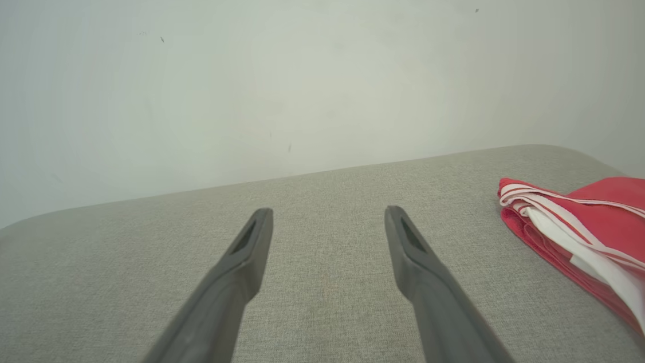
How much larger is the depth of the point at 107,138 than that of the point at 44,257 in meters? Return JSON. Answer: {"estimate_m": 0.302}
